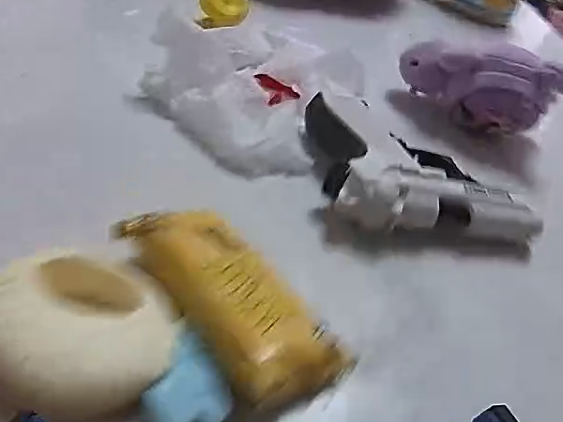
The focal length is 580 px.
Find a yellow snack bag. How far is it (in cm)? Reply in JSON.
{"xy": [263, 336], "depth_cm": 17.7}
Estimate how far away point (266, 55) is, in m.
0.31
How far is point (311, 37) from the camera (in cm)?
39.7
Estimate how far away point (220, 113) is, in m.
0.28
